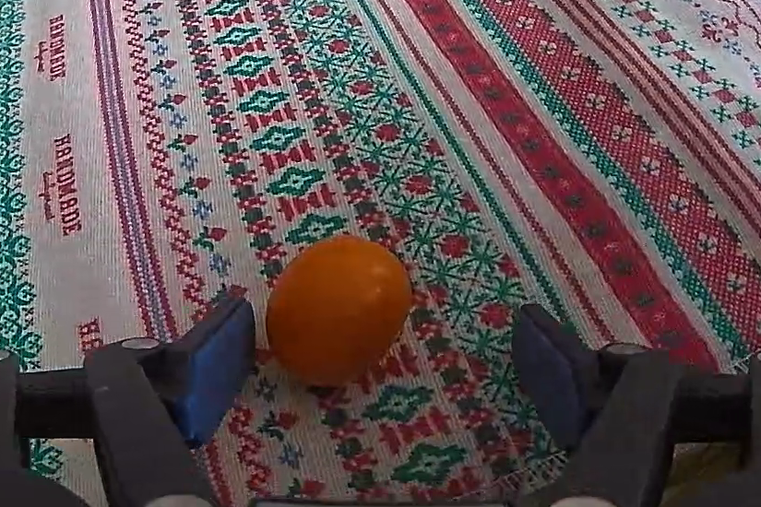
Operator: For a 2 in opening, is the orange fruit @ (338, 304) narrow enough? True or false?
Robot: True
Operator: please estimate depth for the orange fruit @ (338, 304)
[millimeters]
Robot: 144 mm, roughly.
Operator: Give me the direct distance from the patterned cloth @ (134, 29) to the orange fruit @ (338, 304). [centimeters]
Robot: roughly 15.3 cm
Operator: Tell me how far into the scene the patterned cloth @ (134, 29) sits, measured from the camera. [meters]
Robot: 0.245 m.
